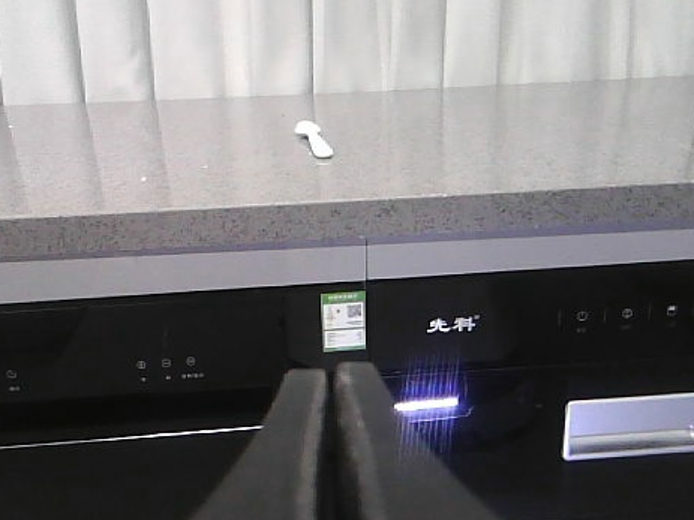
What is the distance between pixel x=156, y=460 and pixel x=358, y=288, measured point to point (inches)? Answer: 10.9 in
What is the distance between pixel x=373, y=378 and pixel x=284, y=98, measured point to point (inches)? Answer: 46.3 in
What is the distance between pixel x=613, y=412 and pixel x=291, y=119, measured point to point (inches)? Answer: 22.4 in
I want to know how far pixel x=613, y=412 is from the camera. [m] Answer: 0.831 m
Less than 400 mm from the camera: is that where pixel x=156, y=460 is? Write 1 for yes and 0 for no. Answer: 0
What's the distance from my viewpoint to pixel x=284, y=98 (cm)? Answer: 125.1 cm
